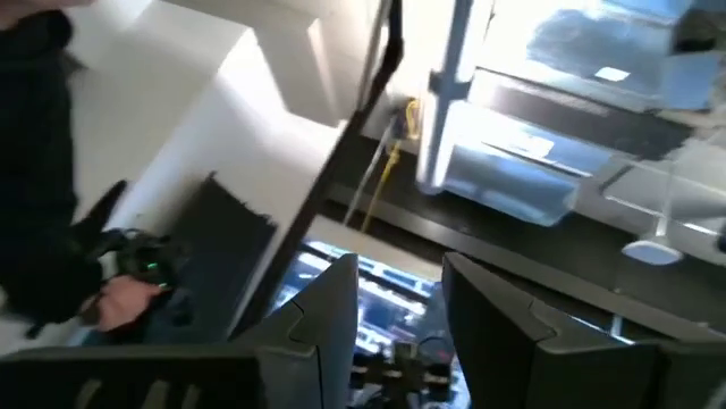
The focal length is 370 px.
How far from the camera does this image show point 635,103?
2.170 m

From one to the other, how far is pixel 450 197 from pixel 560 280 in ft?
4.721

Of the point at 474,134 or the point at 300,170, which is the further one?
the point at 300,170

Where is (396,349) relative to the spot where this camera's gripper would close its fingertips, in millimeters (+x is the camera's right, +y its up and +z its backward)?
(37, -241, -556)

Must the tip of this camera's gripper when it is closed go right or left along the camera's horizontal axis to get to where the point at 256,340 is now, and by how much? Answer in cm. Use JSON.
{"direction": "left", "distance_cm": 2.9}

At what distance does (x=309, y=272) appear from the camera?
396.1 centimetres

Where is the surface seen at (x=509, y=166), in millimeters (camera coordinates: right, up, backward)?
(1244, 349, -3277)

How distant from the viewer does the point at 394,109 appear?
3904 millimetres

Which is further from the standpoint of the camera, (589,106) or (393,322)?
(393,322)

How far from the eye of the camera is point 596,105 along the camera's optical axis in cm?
240.0

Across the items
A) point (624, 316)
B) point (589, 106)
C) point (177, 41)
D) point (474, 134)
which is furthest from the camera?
point (624, 316)

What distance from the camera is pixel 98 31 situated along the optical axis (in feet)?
10.486

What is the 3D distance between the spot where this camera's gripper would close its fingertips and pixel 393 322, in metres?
3.726

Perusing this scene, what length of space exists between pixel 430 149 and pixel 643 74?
1301 millimetres

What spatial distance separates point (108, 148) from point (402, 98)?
8.717 feet

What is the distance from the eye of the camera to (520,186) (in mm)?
3485

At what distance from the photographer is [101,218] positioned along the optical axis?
2.717m

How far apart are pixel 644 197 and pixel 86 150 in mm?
4972

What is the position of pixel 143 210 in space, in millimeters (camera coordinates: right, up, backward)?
(-1855, -41, -2995)

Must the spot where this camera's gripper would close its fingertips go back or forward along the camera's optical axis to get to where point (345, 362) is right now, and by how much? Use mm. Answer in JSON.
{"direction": "back", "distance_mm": 26}

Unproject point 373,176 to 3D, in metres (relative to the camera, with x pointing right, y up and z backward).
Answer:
(0.044, 0.340, -4.338)

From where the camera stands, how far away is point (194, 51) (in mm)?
3346

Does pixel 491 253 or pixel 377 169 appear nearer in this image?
pixel 491 253

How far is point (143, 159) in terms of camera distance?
2975 mm

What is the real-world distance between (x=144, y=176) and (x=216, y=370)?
11.161 feet

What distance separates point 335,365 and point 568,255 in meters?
4.458

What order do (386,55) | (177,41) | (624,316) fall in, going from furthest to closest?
1. (624,316)
2. (177,41)
3. (386,55)
